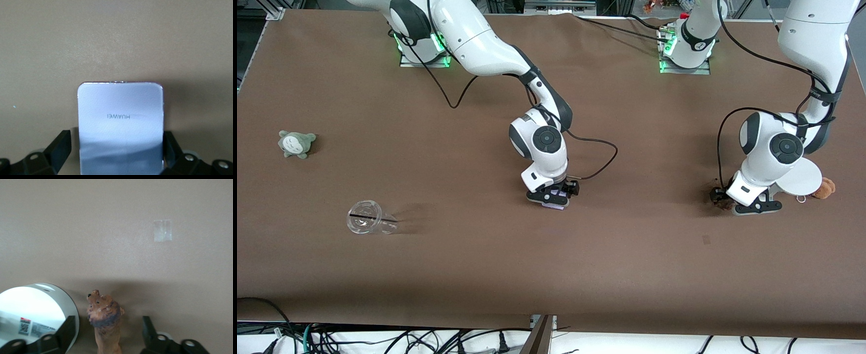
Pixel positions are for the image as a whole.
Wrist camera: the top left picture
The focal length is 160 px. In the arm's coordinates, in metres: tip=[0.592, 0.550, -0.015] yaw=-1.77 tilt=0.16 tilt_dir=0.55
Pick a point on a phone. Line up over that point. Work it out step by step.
Phone: at (120, 128)
Going straight down, the gripper lands at: (118, 135)
Gap right in the image: about 0.007 m
Gap up in the image: about 0.018 m
Image right, in the arm's axes = (cos(yaw), sin(yaw)) = (cos(-1.77), sin(-1.77)) = (-0.198, -0.980)
Image up, in the arm's axes = (-sin(yaw), cos(yaw)) = (0.980, -0.198)
Move = gap right * image right + gap up * image up = 0.007 * (-0.198, -0.980) + 0.018 * (0.980, -0.198) = (0.016, -0.010) m
New position = tip + move = (0.592, 0.550) + (0.016, -0.010) = (0.608, 0.540) m
Length of the move = sqrt(0.016^2 + (-0.010)^2) = 0.019 m
Lined up before moving (within 0.02 m)? 0.019 < 0.02, so yes
